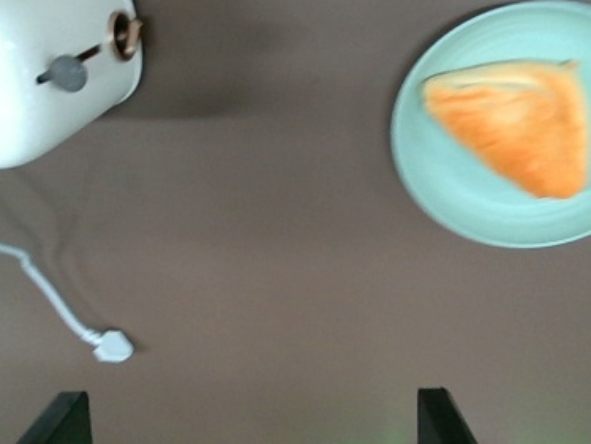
As the camera sees it, are both 'the gripper isn't left of the triangular pastry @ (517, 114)' and 'the triangular pastry isn't right of the gripper' true?
No
Would a gripper entering from the left border of the photo reach the white toaster sooner than one entering from the right border?
Yes
With the camera turning rightward, would whatever is at the centre of the current view leave the shot earlier or later than the white toaster?
Later
Suppose the image is mirrored across its horizontal midline. Is the triangular pastry then right or left of centre?
Right
A scanner reads this picture one horizontal line at a time, beginning with the bottom line. Which of the white toaster or the triangular pastry does it reach first?
The triangular pastry
